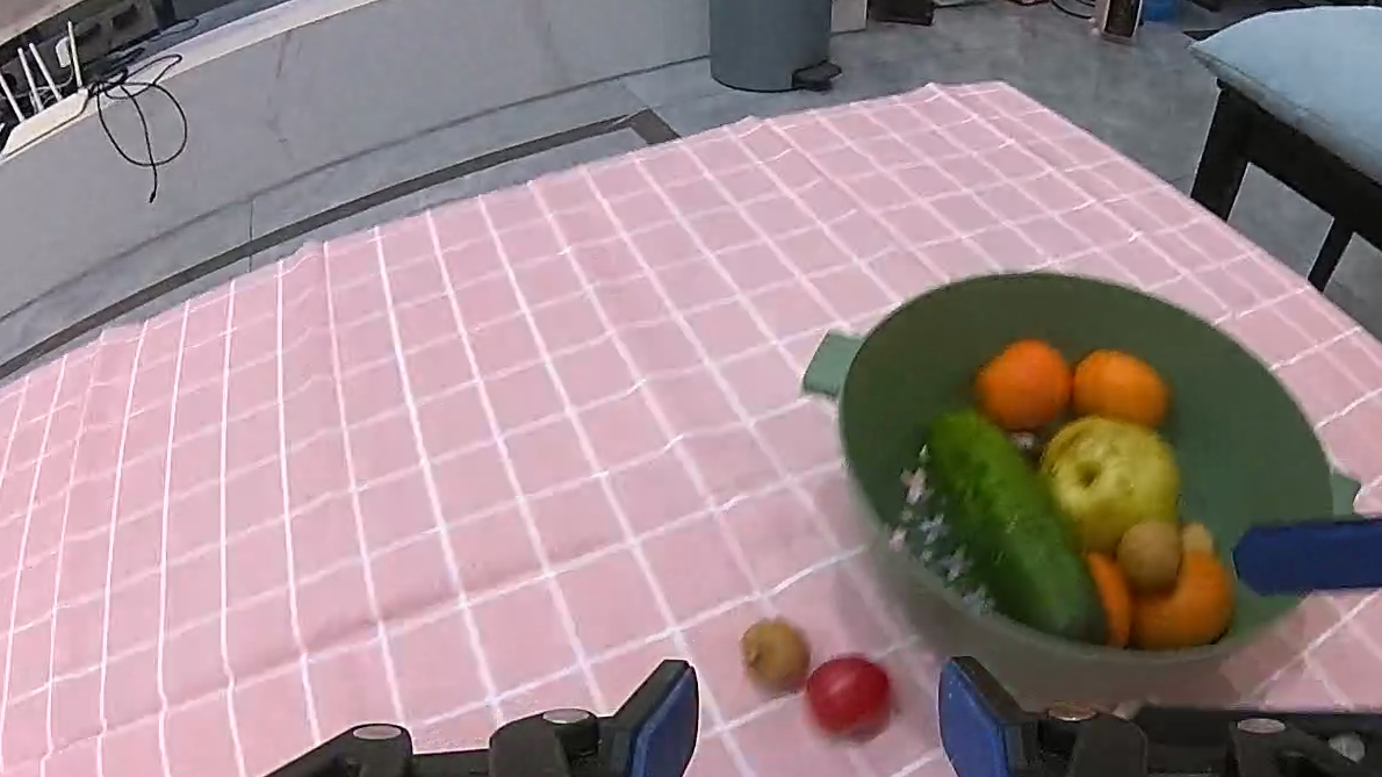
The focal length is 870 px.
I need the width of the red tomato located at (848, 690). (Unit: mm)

~30mm

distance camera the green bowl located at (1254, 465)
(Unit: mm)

~345mm

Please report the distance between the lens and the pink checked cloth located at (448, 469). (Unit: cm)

~39.7cm

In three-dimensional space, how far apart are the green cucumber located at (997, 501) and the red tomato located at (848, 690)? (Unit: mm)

~86mm

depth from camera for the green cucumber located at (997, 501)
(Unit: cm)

~30.7cm

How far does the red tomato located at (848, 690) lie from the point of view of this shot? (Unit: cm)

~30.5cm

